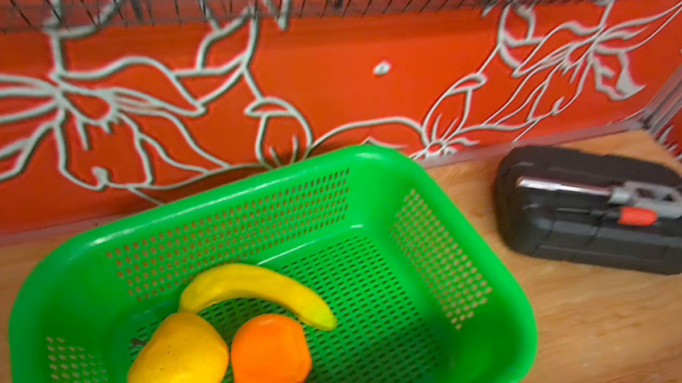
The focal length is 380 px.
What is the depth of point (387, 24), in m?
0.408
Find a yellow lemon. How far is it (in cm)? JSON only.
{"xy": [177, 363], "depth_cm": 29.2}
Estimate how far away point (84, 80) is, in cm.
34.9
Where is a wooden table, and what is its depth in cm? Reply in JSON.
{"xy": [673, 381], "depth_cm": 41.6}
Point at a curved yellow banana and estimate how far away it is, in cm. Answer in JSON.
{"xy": [259, 287], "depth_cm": 38.0}
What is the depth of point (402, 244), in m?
0.442
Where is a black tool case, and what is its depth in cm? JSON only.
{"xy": [602, 229], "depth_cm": 43.7}
